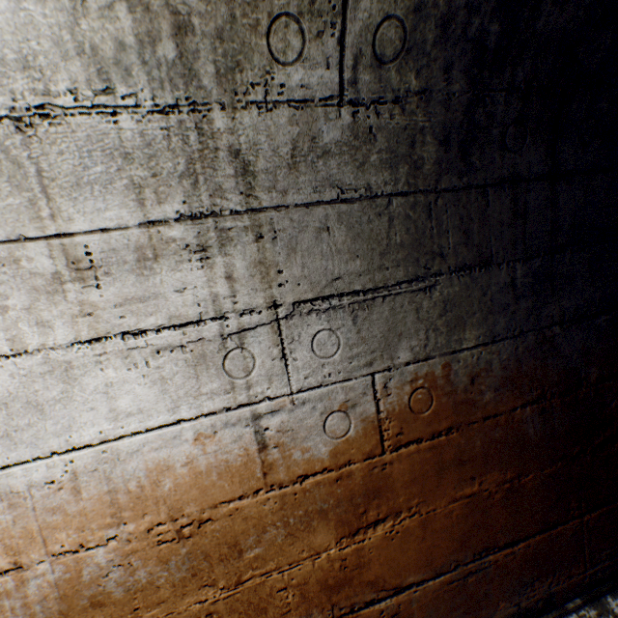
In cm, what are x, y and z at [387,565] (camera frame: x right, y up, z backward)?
(33, -108, -130)

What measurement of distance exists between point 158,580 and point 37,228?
4.06ft

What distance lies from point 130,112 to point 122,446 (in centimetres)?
104

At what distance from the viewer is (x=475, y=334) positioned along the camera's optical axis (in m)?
1.33

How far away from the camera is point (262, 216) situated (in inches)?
42.3

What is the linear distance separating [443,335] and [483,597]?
1.26 m

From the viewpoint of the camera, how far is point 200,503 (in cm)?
110

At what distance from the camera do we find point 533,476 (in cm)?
146

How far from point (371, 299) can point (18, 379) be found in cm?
119

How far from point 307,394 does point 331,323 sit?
0.28 m

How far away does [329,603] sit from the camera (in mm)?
1251

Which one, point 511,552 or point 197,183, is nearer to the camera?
point 197,183

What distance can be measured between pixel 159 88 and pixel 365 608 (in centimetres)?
204

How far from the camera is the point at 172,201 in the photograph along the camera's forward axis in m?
0.99

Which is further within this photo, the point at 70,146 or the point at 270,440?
the point at 270,440

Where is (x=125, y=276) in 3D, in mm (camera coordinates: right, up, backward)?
(-592, 104, -994)

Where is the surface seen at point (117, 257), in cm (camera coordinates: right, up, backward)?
(-61, 16, -98)

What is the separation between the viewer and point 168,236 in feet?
3.31

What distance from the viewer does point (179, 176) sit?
98cm

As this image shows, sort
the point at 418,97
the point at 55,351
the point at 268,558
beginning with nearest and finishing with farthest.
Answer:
the point at 55,351 < the point at 418,97 < the point at 268,558

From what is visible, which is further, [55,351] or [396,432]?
[396,432]

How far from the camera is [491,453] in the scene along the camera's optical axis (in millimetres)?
1394

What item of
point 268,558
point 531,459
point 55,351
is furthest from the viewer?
point 531,459
